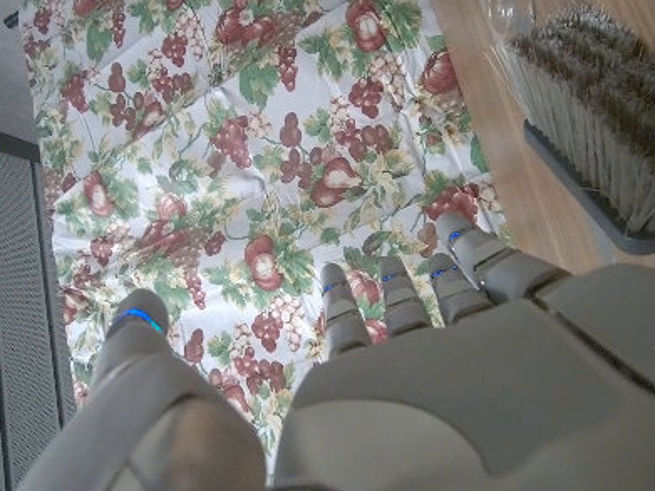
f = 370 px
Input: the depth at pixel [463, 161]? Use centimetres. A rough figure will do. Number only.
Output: 57
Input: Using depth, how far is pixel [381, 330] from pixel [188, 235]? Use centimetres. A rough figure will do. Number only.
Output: 39
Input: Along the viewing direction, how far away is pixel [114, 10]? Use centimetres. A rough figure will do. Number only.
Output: 78
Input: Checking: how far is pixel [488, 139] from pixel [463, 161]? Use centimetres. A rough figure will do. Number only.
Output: 7
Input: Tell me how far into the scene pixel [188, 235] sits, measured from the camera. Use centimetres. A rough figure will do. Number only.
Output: 69
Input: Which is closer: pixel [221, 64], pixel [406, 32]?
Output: pixel [406, 32]
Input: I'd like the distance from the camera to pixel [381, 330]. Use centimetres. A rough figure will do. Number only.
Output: 57
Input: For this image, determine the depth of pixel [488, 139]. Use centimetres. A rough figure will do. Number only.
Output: 51
